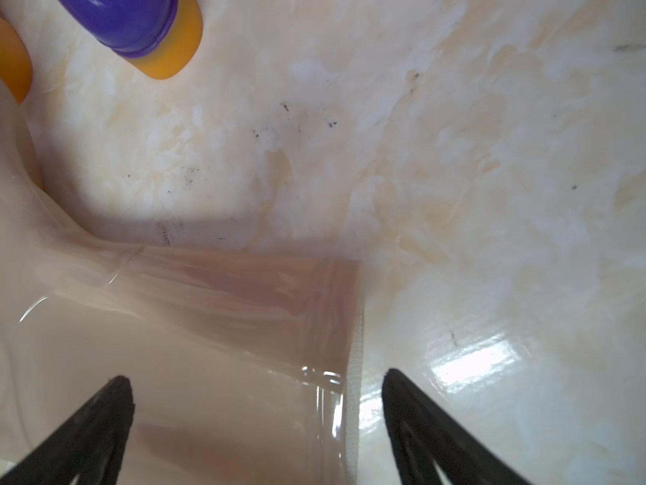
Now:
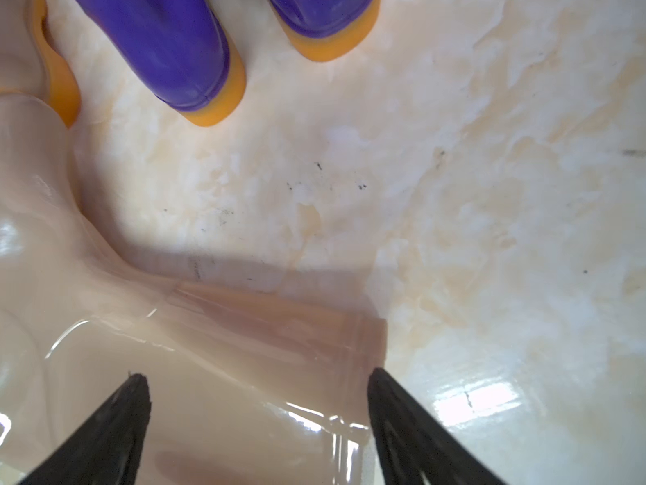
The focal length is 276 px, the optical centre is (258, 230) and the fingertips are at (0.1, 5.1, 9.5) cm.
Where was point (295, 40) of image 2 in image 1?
out of view
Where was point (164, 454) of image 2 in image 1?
[152, 429]
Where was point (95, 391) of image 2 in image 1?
[66, 367]
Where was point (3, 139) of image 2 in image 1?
out of view
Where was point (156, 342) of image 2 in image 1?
[122, 308]
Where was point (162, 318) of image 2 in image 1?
[127, 285]
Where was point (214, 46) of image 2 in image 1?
out of view
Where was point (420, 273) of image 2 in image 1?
[397, 210]
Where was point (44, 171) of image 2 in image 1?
out of view
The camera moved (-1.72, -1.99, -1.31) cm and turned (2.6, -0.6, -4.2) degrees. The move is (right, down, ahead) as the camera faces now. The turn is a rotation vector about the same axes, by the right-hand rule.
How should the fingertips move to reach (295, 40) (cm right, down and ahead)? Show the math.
In image 1: out of view, so can't triangulate
Depth ≈ 17.9 cm
Right of the camera ≈ 2.4 cm
Down from the camera ≈ -11.5 cm
From the fingertips = (right, down, depth) − fingertips = (2.4, -11.5, 17.9) − (0.1, 5.1, 9.5) = (2.3, -16.6, 8.4) cm
Between the fingers? no
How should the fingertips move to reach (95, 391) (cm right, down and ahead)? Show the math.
In image 1: (66, 367)
Lens distortion: small
Without the rotation = (66, 367) rotated by (-2.6, 0.6, 4.2) degrees = (56, 367)
Shift in x = 56 − 95 = -39 px
Pixels from centre = 56 − 258 = -202 px
Depth = (focal length × move right − pixels from centre × move ahead) ÷ shift = (276 × (-1.72) − (-202) × (-1.31)) ÷ (-39) = (-474.72 − 264.62) ÷ (-39) = -739.34 ÷ (-39) = 19.0 cm
Right of the camera ≈ -11.2 cm
Down from the camera ≈ 10.3 cm
From the fingertips = (right, down, depth) − fingertips = (-11.2, 10.3, 19.0) − (0.1, 5.1, 9.5) = (-11.3, 5.2, 9.5) cm
Between the fingers? no
